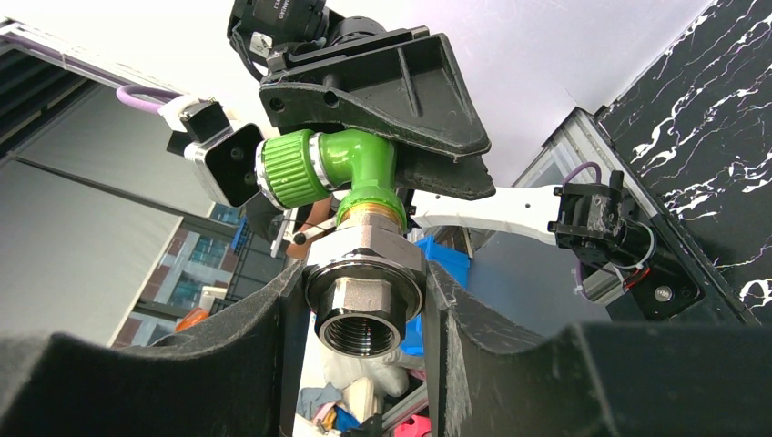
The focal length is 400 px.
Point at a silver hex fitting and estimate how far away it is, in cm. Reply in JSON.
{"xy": [365, 266], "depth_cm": 11.7}
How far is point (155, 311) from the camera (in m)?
2.610
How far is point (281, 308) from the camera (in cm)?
9.5
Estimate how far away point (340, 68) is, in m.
0.201
